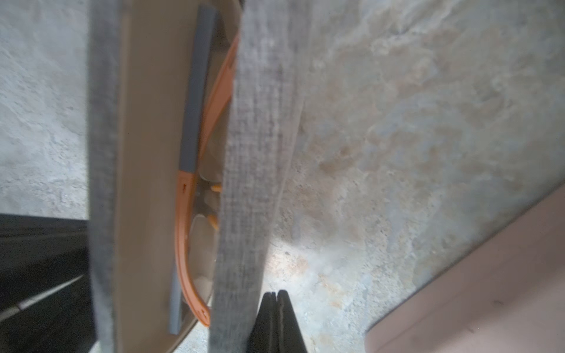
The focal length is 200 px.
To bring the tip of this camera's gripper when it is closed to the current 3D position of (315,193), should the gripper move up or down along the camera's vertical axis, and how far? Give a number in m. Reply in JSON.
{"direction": "up", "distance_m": 0.046}

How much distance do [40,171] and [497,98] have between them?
27.6 centimetres

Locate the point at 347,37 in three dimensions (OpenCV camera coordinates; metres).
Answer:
(0.033, -0.064, 0.092)

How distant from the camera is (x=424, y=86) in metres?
0.09

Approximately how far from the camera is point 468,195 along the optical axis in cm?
9.7

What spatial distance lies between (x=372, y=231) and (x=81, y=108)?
0.19m

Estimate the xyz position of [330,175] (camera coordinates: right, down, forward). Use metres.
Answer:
(0.030, -0.005, 0.107)

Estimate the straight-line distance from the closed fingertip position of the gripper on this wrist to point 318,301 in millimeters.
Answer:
47

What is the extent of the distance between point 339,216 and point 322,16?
9.3cm

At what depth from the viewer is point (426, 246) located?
107mm

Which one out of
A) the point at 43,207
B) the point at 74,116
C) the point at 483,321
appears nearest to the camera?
the point at 483,321

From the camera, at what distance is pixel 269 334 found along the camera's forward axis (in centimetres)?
6.4

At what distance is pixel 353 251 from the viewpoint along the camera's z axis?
0.12m

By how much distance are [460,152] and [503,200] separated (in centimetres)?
3.1

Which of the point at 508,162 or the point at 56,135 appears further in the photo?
the point at 56,135

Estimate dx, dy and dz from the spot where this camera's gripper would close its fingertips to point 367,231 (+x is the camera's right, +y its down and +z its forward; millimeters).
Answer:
(51, -26, 15)

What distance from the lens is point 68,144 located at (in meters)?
0.14

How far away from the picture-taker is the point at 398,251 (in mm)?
110

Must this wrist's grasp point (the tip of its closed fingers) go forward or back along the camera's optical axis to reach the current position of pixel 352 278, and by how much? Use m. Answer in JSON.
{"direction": "forward", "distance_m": 0.024}

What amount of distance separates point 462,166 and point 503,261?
0.04 meters

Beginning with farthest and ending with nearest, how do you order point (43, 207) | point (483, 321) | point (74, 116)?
point (43, 207)
point (74, 116)
point (483, 321)

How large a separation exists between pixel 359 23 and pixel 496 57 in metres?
0.06

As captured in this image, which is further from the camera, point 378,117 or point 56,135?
point 56,135

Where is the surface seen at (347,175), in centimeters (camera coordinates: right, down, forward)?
(3.9, -0.5, 10.6)

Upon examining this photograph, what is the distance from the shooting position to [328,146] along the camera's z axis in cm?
10.4

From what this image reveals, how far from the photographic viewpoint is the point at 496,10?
0.08 metres
